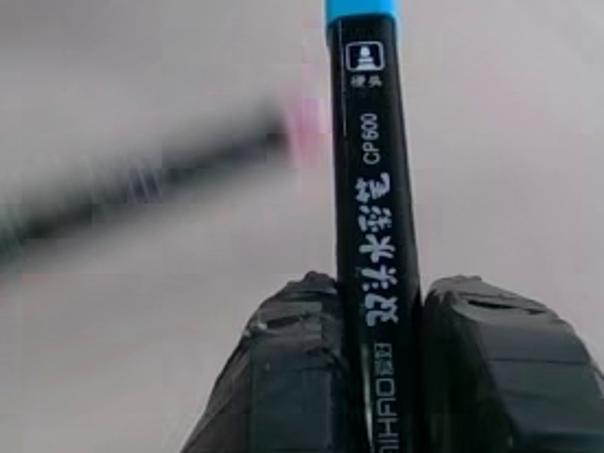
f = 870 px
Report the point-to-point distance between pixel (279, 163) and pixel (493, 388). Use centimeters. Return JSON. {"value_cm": 13.6}
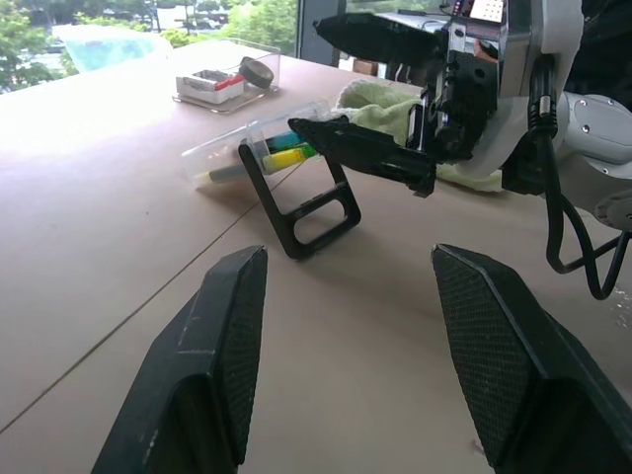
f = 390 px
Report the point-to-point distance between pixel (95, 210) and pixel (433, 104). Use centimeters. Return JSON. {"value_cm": 27.9}
